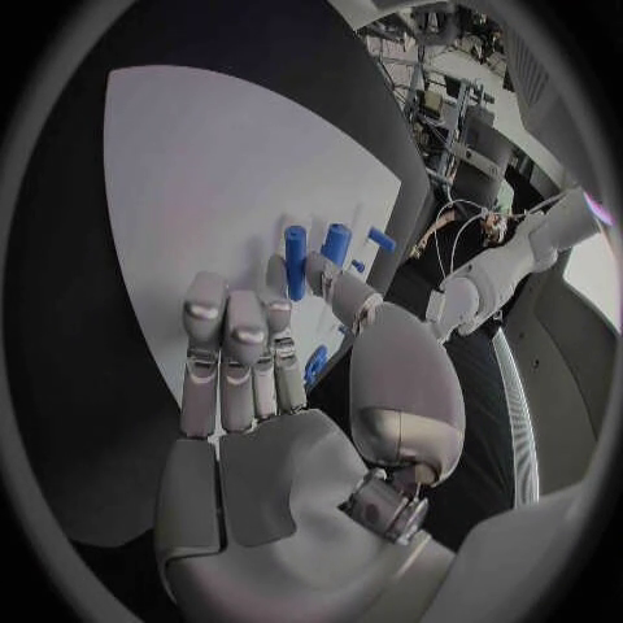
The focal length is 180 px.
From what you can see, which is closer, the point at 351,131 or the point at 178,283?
the point at 178,283

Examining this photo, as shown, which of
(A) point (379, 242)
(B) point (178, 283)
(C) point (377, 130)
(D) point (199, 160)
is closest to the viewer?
(D) point (199, 160)

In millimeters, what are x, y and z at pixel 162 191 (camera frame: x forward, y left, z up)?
(61, 72, 48)

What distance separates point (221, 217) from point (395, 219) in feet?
1.223

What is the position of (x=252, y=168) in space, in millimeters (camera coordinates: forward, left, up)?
(91, 34, 70)

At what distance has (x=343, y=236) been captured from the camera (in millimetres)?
149

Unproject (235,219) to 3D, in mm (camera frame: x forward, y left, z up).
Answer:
(102, 46, 47)

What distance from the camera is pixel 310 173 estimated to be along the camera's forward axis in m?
0.124

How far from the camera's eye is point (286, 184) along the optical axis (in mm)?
114

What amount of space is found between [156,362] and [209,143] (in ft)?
0.415

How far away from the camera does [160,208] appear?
65 mm

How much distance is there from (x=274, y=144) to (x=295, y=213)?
0.163ft

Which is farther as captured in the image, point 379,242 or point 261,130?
point 379,242

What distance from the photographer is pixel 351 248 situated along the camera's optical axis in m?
0.229

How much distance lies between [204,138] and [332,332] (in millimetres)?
342

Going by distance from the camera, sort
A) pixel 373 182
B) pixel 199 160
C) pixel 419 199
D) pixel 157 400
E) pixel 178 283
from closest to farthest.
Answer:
pixel 199 160 < pixel 178 283 < pixel 157 400 < pixel 373 182 < pixel 419 199

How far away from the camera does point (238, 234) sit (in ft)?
0.354

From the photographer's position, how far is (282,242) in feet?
0.460

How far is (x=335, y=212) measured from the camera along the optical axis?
170mm

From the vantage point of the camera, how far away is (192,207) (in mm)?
78

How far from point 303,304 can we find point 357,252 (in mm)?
114

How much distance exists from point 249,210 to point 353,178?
122 mm

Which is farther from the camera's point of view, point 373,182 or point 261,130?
point 373,182
